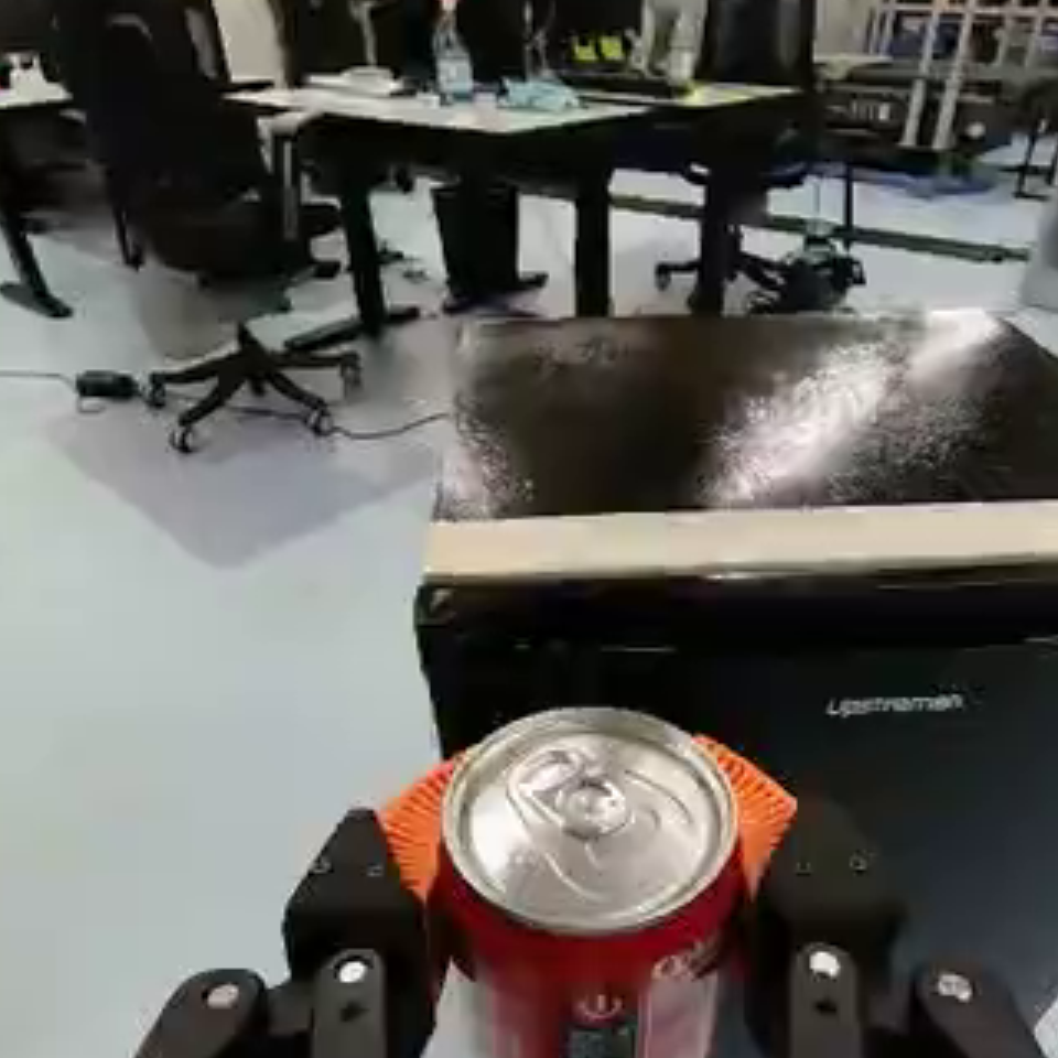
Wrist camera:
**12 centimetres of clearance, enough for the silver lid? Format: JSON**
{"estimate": true}

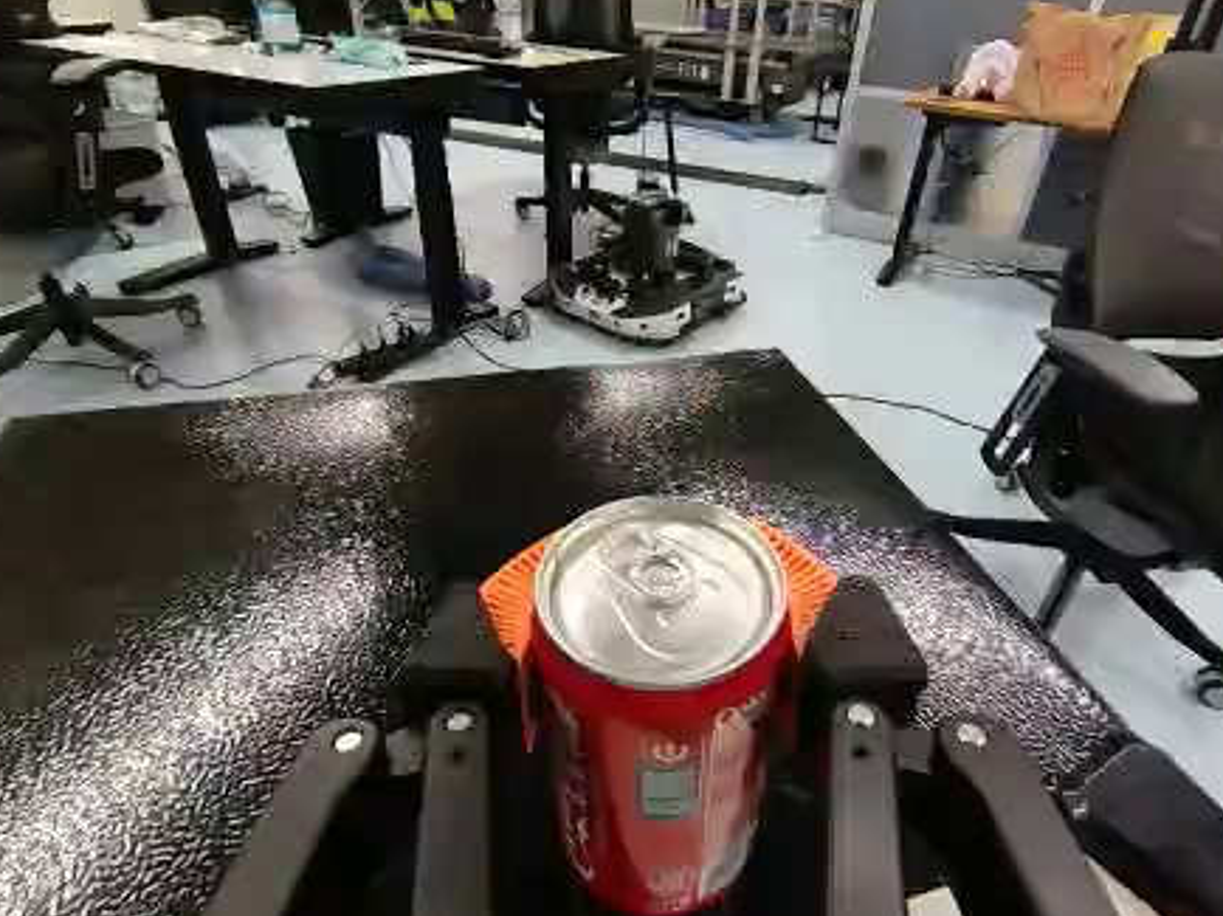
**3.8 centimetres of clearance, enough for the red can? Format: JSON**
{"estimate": false}

